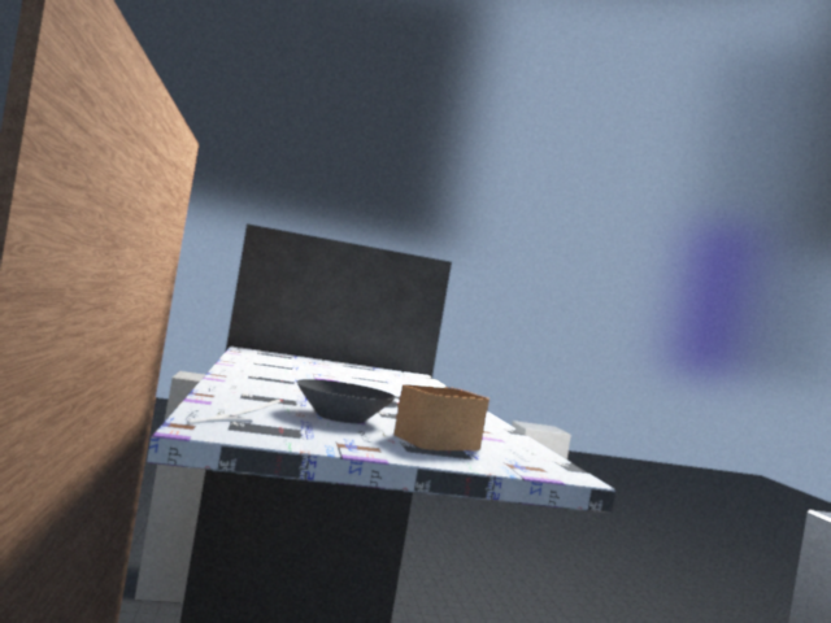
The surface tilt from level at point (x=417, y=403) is 90 degrees.
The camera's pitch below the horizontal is 0 degrees.
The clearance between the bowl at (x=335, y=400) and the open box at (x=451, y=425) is 20 mm.
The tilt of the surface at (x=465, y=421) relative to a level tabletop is 90 degrees.
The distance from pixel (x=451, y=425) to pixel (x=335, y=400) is 162 mm.
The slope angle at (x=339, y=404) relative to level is 50 degrees.
